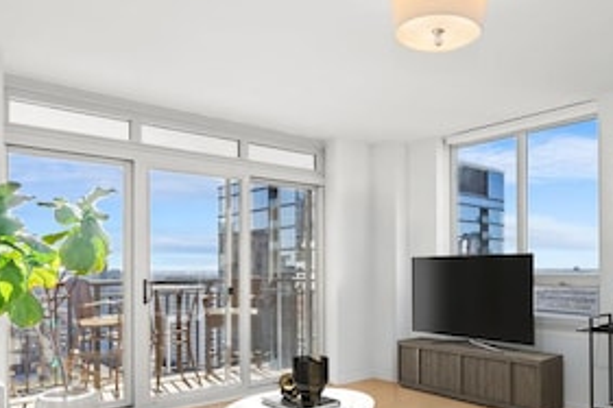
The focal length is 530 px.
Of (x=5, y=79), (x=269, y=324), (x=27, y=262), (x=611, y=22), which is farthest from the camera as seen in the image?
(x=269, y=324)

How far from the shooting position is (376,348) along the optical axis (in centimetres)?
572

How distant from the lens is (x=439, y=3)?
216 cm

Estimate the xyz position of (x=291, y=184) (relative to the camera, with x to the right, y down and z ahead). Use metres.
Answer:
(-0.10, -0.16, 5.60)

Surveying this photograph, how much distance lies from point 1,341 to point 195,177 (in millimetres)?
2004

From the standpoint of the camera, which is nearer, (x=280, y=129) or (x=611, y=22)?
(x=611, y=22)

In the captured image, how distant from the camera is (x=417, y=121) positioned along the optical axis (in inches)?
198

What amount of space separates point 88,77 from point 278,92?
4.34 ft

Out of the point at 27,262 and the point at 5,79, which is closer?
the point at 27,262

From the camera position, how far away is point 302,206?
18.8 ft

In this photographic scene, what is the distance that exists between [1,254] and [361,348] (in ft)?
11.4

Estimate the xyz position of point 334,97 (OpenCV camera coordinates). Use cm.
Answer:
(27, -82, 442)

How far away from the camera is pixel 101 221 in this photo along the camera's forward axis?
3.93 metres

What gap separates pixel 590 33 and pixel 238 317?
368 centimetres

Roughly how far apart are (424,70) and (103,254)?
8.32 ft

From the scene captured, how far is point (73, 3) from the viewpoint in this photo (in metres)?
3.10

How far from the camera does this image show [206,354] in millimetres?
5004

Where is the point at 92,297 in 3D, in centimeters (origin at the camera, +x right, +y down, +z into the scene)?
(-168, 80, 456)

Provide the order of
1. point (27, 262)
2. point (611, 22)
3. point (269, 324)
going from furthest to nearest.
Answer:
point (269, 324) > point (27, 262) > point (611, 22)

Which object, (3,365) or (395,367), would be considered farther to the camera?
(395,367)

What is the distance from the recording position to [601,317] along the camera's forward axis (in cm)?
372

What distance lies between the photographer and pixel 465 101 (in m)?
4.42

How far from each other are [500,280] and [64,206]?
3.41m
